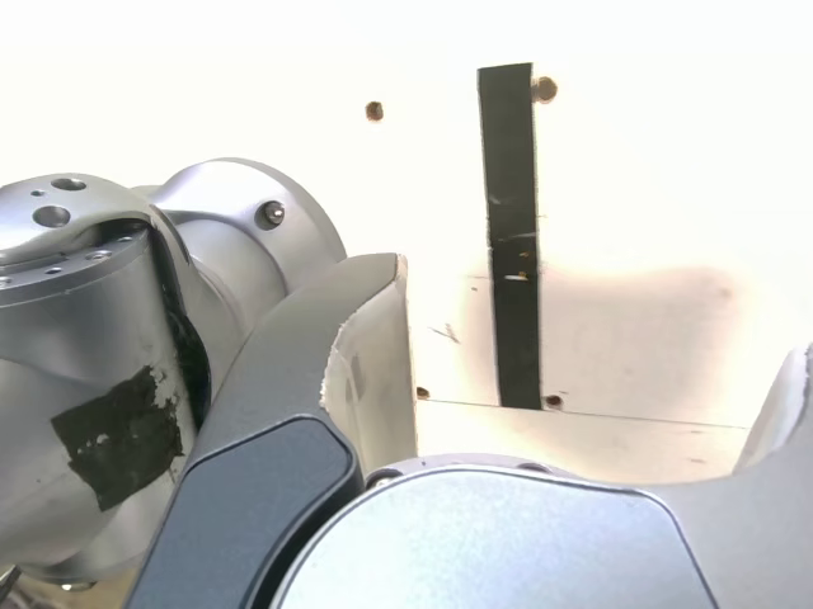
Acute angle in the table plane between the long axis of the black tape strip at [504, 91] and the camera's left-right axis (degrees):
82
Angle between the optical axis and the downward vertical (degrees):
32
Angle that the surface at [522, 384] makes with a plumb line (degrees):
90
